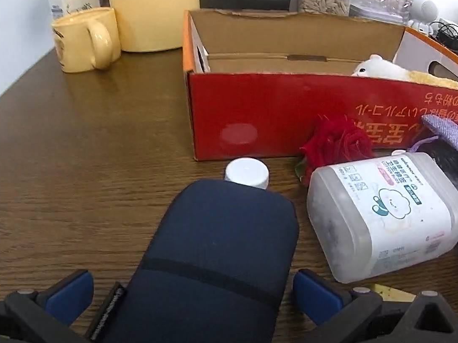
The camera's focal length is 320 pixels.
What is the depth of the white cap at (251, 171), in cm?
21.8
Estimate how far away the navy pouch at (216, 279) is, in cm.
14.7
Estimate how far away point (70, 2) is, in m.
0.426
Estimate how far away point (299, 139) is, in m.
0.215
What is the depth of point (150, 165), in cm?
23.3
